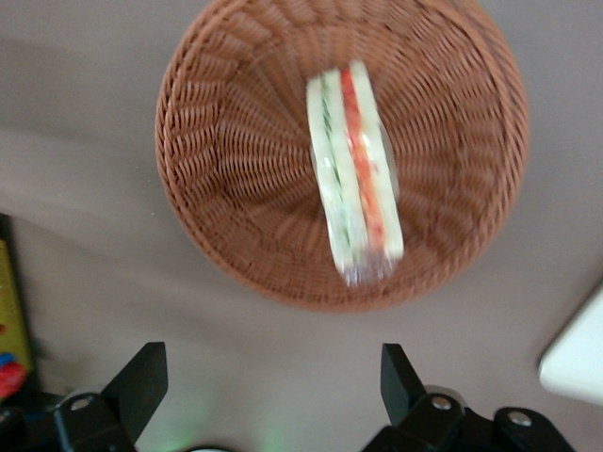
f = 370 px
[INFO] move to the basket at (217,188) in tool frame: 7cm left, 6cm up, 21cm forward.
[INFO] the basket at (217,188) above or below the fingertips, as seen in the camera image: Above.
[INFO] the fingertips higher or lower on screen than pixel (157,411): Higher.
